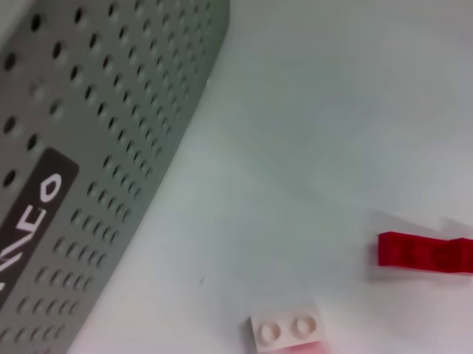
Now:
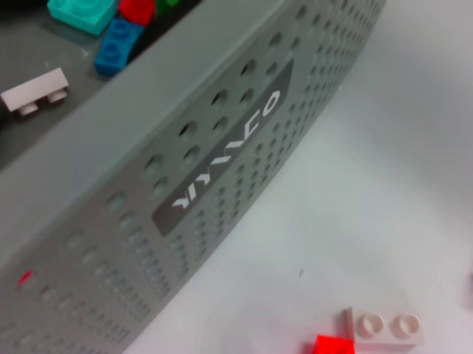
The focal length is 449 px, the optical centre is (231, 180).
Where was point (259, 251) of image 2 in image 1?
[156, 279]
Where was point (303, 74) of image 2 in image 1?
[95, 138]
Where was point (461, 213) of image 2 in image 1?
[354, 193]
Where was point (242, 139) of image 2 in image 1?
[27, 234]
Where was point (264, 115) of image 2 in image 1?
[47, 201]
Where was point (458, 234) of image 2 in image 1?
[352, 216]
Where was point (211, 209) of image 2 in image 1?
[41, 291]
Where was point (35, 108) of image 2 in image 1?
out of view
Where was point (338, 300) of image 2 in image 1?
[241, 311]
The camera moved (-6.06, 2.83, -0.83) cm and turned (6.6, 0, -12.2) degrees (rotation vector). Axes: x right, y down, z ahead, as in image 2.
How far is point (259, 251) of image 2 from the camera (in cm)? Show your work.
Match in image 1: (156, 279)
Lens distortion: small
With the camera's turn undone = (156, 279) rotated by (-6.6, 0, 12.2) degrees = (128, 316)
Disparity in x = 128 - 259 = -131 px
Pixels from centre = 128 - 231 = -103 px
Depth = (focal length × move right - pixels from centre × move ahead) / disparity = (449 × (-6.06) - (-103) × (-0.83)) / (-131) = (-2720.94 - 85.49) / (-131) = -2806.43 / (-131) = 21.4 cm
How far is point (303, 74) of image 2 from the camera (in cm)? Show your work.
Match in image 1: (95, 138)
Lens distortion: small
With the camera's turn undone = (95, 138) rotated by (-6.6, 0, 12.2) degrees = (102, 162)
Disparity in x = 102 - 303 = -201 px
Pixels from centre = 102 - 231 = -129 px
Depth = (focal length × move right - pixels from centre × move ahead) / disparity = (449 × (-6.06) - (-129) × (-0.83)) / (-201) = (-2720.94 - 107.07) / (-201) = -2828.01 / (-201) = 14.1 cm
